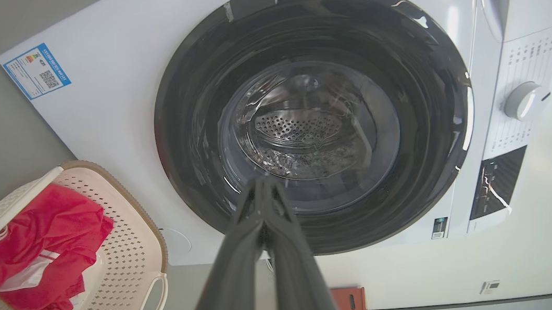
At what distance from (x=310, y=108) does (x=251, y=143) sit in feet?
0.407

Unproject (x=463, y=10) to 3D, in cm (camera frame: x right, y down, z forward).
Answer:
(22.3, -17.2, 29.2)

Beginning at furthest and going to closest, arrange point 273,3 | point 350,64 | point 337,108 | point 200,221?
1. point 200,221
2. point 337,108
3. point 350,64
4. point 273,3

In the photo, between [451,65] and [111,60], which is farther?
[111,60]

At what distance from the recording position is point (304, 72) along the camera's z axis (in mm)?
365

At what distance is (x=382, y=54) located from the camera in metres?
0.313

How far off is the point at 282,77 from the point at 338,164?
0.648 feet

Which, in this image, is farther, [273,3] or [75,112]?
[75,112]

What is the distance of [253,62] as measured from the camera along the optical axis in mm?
339

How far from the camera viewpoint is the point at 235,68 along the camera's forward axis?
341 mm

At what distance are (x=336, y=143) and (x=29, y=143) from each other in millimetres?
539

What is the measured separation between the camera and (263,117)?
1.408 feet

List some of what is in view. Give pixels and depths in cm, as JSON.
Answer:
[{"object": "red crate", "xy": [351, 304], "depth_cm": 126.0}]

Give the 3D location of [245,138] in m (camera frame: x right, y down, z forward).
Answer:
(-0.056, -0.031, 0.450)

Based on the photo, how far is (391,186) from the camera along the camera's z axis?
43.3 cm

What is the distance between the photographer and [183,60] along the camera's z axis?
32.3 cm

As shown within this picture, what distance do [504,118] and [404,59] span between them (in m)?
0.204

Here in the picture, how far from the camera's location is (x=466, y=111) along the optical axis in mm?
327
